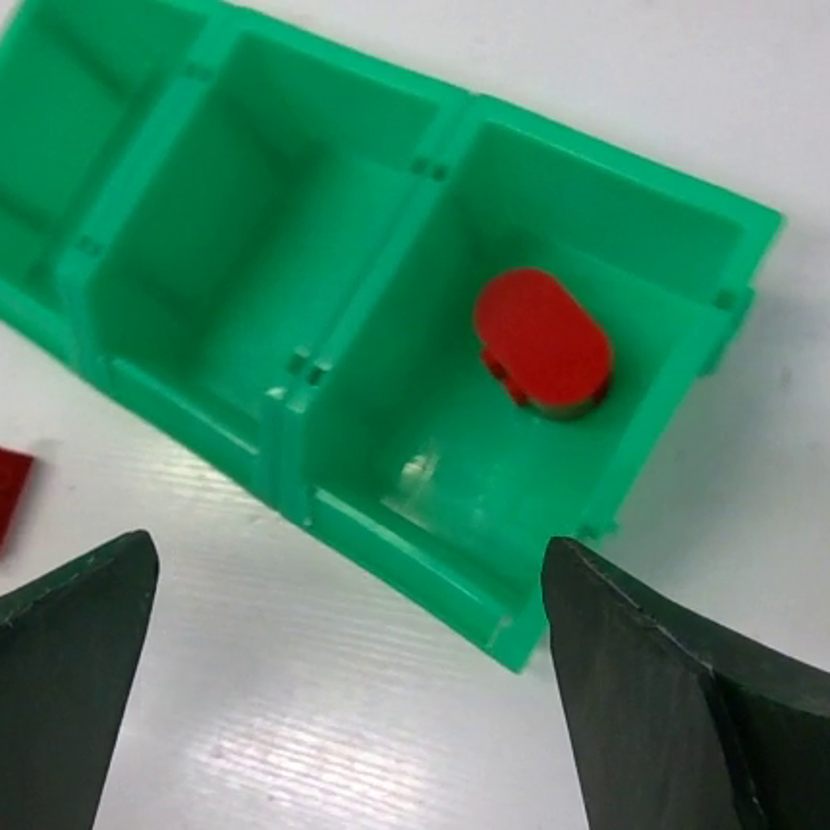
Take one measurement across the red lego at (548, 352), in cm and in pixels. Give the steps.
Actual span ≈ 6.4 cm
Edges: (492, 283), (591, 406)
Apparent span = √((591 − 492)² + (406 − 283)²) = 158 px
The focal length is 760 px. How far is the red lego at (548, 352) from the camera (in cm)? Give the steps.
Depth = focal length × actual span / apparent span = 760 × 6.4 / 158 = 30.8 cm
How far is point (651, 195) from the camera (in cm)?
25.7
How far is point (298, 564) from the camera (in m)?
0.349
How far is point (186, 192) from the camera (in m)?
0.335
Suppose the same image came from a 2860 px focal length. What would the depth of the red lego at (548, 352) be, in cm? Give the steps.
Depth = focal length × actual span / apparent span = 2860 × 6.4 / 158 = 115.8 cm
